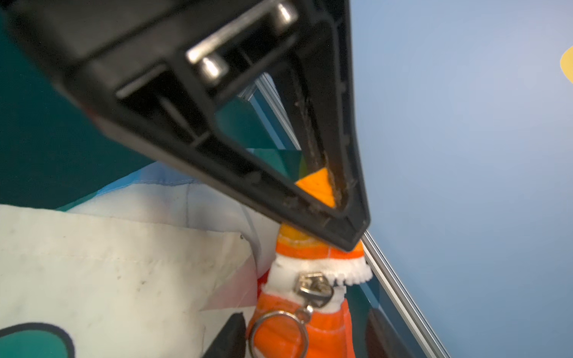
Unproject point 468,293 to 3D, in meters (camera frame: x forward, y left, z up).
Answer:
(0.441, -0.329, -0.193)

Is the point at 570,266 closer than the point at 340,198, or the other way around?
the point at 340,198

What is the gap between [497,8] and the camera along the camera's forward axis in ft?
1.40

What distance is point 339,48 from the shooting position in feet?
0.23

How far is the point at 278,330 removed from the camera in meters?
0.09

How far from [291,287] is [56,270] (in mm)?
141

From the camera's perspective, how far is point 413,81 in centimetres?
50.7

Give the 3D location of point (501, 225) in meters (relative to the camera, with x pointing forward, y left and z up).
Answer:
(0.414, -0.367, -0.075)

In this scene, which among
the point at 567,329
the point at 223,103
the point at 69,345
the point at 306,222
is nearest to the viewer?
the point at 223,103

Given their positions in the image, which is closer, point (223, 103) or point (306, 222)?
point (223, 103)

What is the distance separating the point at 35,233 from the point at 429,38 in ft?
2.03

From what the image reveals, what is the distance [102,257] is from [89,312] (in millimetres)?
27

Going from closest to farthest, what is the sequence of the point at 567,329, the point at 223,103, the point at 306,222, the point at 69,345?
the point at 223,103 < the point at 306,222 < the point at 69,345 < the point at 567,329

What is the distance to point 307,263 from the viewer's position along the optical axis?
0.306 feet

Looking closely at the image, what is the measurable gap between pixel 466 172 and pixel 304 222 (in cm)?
49.0

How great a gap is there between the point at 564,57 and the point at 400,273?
43.5 cm

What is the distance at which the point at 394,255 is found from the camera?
52.4cm

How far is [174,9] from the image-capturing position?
0.166 ft

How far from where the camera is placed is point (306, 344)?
0.282ft

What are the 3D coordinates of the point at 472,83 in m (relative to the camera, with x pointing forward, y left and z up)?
(0.446, -0.341, 0.164)

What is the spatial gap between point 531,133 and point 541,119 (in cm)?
2.5

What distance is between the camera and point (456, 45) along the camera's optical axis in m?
0.46

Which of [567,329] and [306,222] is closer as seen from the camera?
[306,222]
